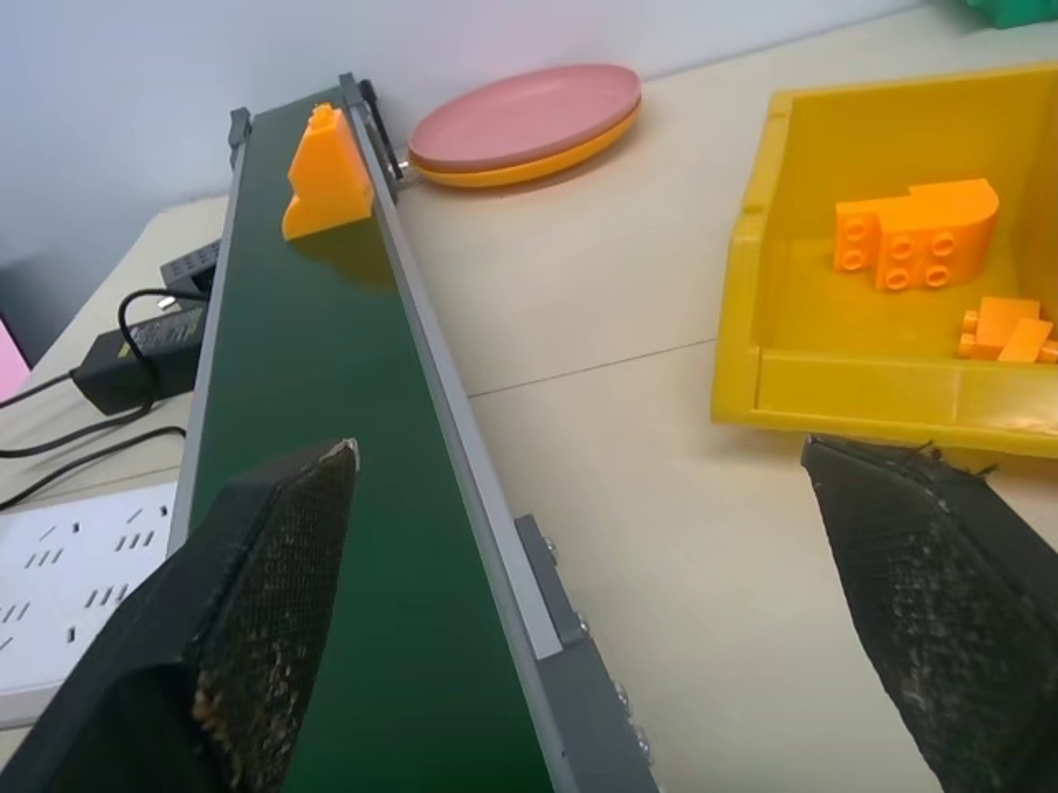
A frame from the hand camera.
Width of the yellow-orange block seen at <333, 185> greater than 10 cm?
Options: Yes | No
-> No
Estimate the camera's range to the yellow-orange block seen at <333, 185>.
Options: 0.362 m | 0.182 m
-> 0.362 m
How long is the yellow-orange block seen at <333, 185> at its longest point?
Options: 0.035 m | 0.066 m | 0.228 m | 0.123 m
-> 0.066 m
